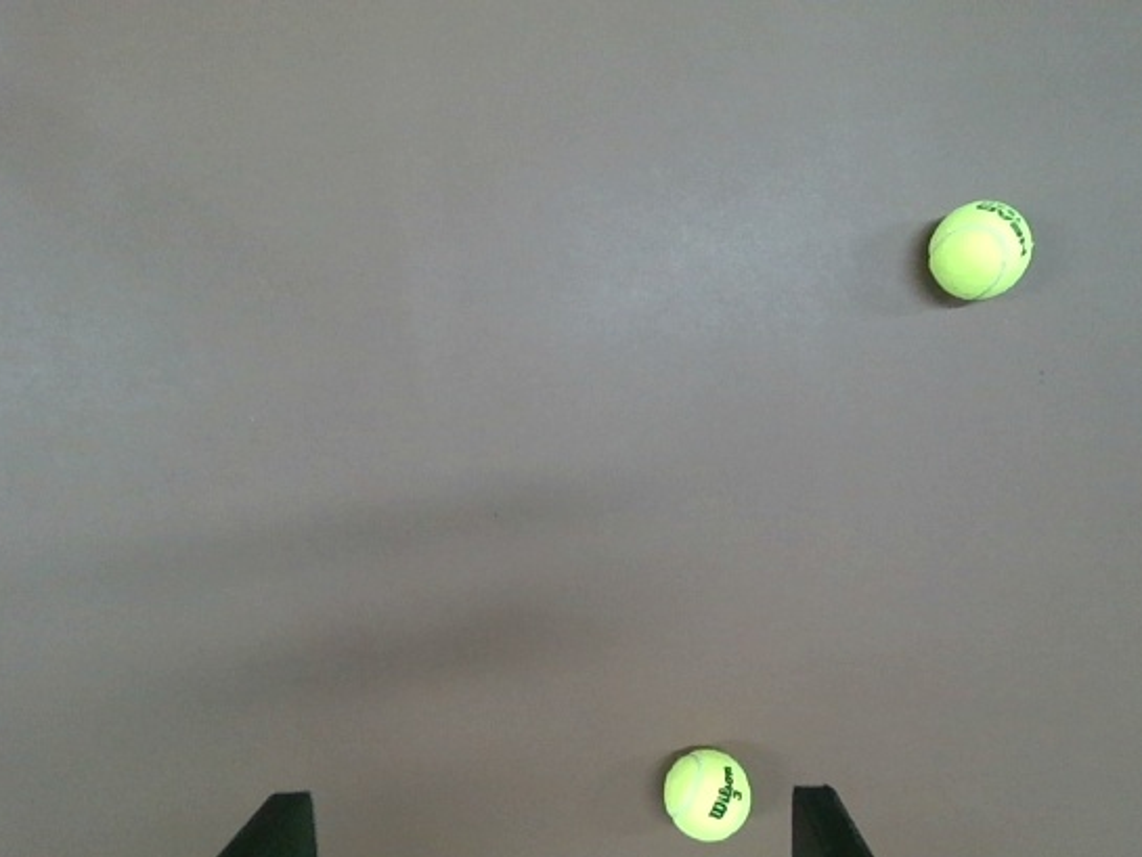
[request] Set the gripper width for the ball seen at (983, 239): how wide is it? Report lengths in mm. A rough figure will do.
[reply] About 66 mm
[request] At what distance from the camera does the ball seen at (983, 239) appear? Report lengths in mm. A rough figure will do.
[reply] About 547 mm
